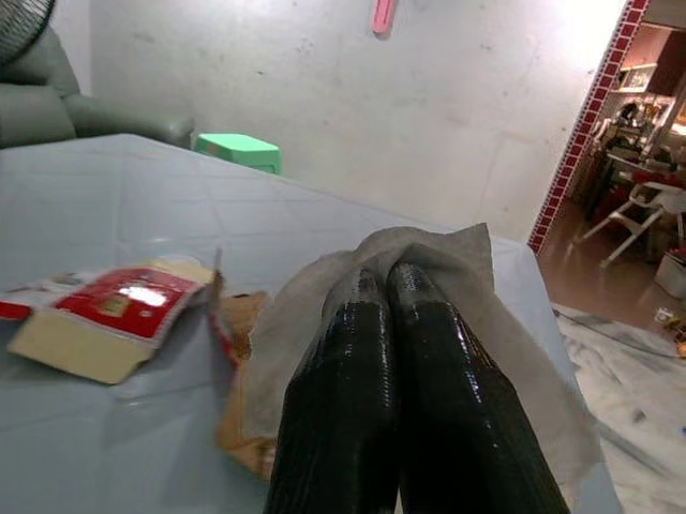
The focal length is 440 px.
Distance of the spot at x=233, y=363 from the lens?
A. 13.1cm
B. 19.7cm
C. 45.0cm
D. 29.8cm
D
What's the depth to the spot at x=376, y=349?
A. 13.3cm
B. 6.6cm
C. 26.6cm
B
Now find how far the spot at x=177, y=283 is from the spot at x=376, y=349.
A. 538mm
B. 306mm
B
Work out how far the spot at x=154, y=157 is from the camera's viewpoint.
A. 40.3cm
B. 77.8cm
B
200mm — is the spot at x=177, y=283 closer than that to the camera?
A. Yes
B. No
B
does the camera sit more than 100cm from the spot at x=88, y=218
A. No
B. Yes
A
